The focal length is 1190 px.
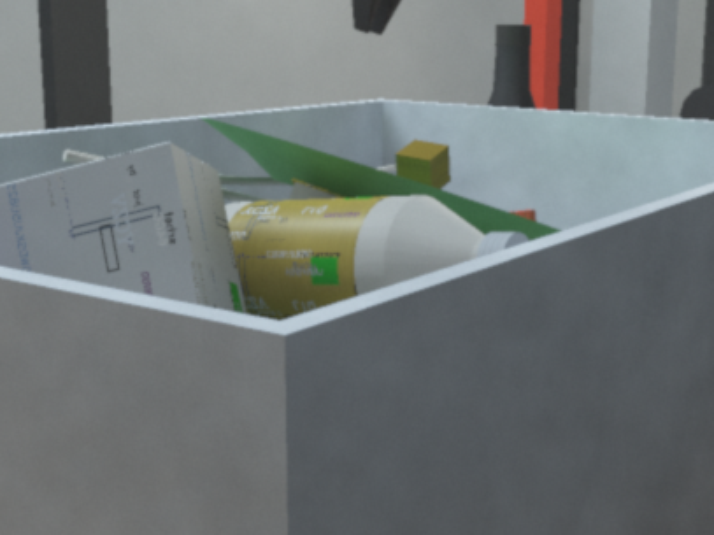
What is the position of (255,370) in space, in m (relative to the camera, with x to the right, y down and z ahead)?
(-0.024, 0.024, 0.279)

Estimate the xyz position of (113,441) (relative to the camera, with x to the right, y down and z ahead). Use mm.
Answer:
(-63, 45, 314)

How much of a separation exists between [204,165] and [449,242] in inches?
4.81

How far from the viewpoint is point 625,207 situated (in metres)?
0.852

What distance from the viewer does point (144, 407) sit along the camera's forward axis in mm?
304

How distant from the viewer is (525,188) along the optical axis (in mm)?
899

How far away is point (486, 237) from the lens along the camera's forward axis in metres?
0.523

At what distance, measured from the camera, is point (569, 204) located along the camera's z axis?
2.884 feet

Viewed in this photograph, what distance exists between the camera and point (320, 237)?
551mm

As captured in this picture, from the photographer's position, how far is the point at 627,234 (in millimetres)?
423

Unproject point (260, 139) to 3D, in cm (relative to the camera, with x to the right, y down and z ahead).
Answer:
(-5.0, -6.6, 62.2)

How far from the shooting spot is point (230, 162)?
0.828m

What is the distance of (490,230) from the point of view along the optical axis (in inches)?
24.71
